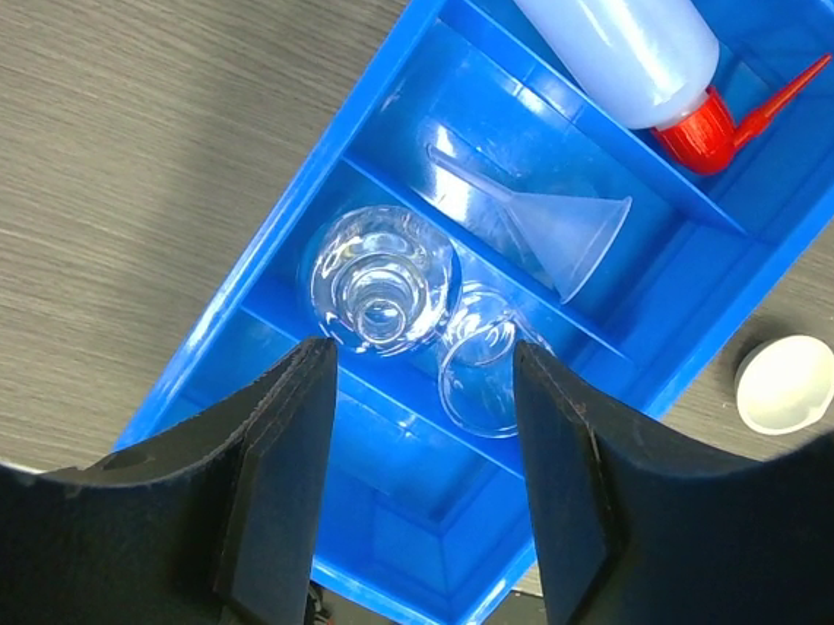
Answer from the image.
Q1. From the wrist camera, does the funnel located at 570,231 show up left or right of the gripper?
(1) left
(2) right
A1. (2) right

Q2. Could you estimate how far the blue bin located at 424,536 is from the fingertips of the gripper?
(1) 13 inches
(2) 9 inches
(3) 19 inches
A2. (2) 9 inches

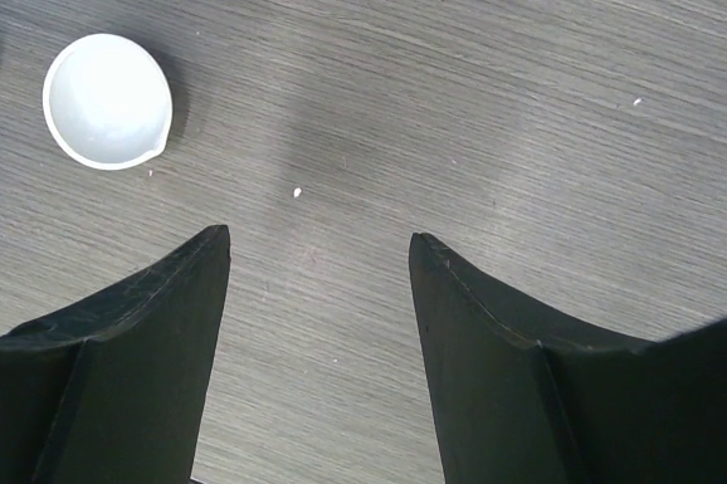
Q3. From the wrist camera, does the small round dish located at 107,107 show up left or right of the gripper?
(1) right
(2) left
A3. (2) left

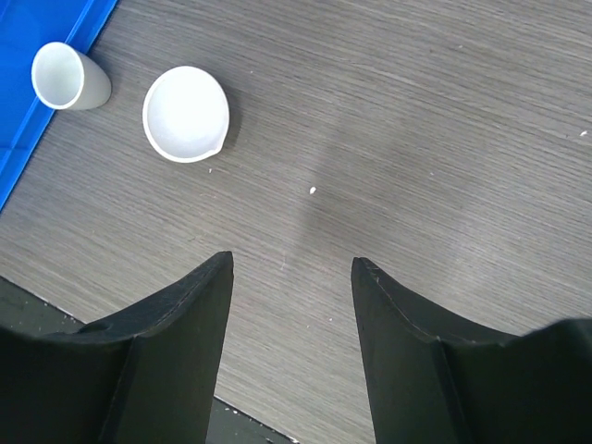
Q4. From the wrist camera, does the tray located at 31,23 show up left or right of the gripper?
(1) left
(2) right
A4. (1) left

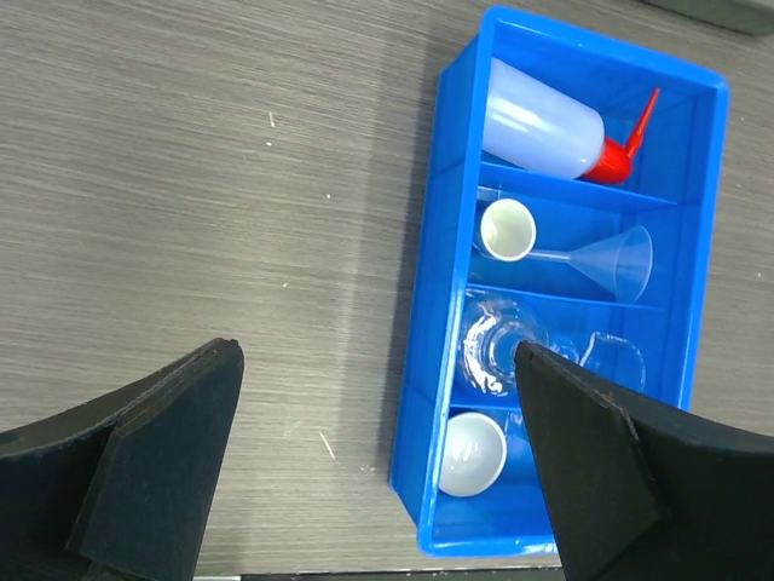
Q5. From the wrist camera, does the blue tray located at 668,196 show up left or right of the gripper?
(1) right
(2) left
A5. (1) right

